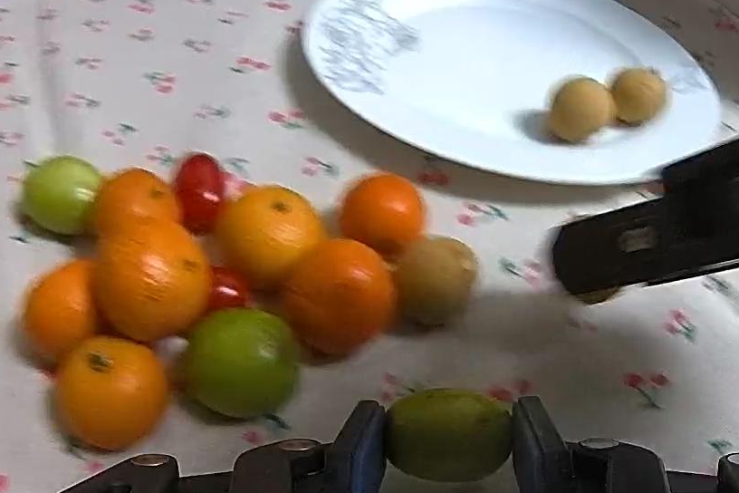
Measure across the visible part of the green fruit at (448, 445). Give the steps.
Actual size ≈ 2.0 cm
Opposite edges: (448, 389), (448, 481)
Size in the image = 481 − 389 = 92 px
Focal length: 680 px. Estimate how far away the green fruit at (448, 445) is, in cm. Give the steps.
Depth = focal length × actual size / size in the image = 680 × 2.0 / 92 = 14.8 cm
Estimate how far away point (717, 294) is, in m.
0.239
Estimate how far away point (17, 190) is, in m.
0.222
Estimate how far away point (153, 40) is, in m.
0.306
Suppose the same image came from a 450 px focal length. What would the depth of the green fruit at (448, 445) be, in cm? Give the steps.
Depth = focal length × actual size / size in the image = 450 × 2.0 / 92 = 9.8 cm
